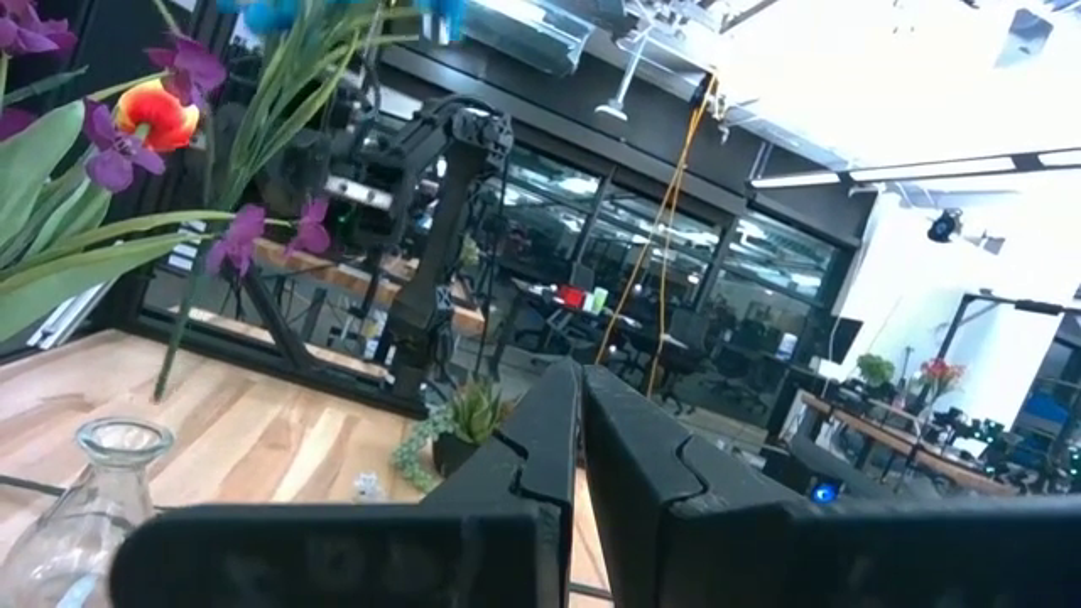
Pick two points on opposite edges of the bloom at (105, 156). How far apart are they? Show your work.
Physical size: about 2.1 cm
Edges: (89, 174), (126, 135)
Size in pixels = sqrt((126 - 89)^2 + (174 - 135)^2) = 54 px
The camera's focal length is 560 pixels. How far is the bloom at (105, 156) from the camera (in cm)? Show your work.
Distance from the camera = focal length * physical size / size in pixels = 560 * 2.1 / 54 = 21.8 cm
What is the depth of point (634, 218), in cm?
448.5
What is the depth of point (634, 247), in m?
4.511
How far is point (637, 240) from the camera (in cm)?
450.7
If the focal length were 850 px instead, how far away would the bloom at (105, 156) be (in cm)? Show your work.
Distance from the camera = focal length * physical size / size in pixels = 850 * 2.1 / 54 = 33.1 cm
